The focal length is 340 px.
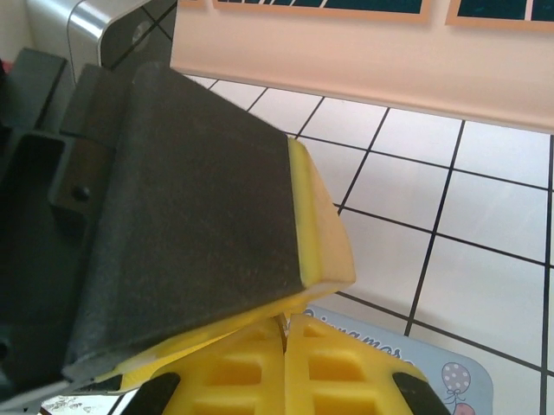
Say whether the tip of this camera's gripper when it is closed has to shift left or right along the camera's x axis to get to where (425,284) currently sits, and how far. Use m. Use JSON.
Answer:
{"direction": "right", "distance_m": 0.136}

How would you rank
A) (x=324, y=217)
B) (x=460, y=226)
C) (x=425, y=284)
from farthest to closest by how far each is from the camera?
(x=460, y=226) → (x=425, y=284) → (x=324, y=217)

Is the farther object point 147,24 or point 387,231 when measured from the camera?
point 387,231

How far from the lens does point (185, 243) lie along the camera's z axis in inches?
2.05

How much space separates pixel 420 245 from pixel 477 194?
9.8 cm

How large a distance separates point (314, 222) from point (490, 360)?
285 millimetres

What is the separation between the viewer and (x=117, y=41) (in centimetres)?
10.4

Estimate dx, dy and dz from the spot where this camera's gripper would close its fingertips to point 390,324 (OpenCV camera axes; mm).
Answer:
(97, 64, 203)

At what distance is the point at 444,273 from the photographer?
0.320 meters

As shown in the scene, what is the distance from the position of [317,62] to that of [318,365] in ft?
1.758

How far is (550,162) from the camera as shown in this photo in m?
0.389

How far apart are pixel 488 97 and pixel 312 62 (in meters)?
0.254

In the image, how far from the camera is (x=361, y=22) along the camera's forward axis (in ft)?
1.512

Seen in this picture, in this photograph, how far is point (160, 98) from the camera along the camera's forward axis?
0.207 feet

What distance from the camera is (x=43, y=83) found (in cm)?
6.4

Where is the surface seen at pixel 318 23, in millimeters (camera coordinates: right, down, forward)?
(60, -270, 490)

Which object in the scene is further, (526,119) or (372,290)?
(526,119)

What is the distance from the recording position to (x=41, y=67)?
0.066 metres

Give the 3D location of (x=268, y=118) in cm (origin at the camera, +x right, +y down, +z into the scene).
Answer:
(-1.2, -13.9, 51.0)

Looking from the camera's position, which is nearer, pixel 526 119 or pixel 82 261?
pixel 82 261

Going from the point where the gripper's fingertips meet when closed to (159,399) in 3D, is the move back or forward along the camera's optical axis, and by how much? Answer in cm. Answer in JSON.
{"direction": "back", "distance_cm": 3.7}

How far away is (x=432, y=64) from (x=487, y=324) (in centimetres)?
34.1

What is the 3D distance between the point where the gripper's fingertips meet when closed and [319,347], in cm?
2.2

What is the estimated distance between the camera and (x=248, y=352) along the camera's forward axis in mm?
72

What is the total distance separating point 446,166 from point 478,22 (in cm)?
17.4

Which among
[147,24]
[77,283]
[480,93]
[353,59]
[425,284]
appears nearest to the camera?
[77,283]

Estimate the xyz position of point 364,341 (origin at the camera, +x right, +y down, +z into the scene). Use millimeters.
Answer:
(56, 83, 218)
